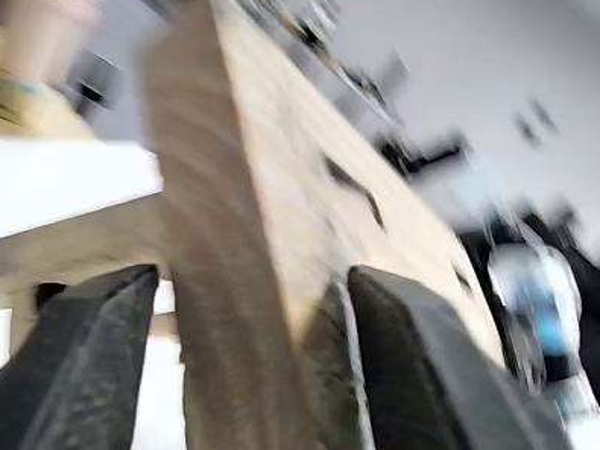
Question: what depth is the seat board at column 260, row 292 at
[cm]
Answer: 8.8 centimetres.

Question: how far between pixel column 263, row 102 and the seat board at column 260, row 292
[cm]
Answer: 5.0 centimetres.

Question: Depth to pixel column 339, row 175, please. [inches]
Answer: 5.5 inches.

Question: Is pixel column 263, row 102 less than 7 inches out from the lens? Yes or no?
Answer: Yes.

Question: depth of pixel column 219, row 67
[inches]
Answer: 4.1 inches.

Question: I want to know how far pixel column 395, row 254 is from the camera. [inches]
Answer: 5.9 inches.

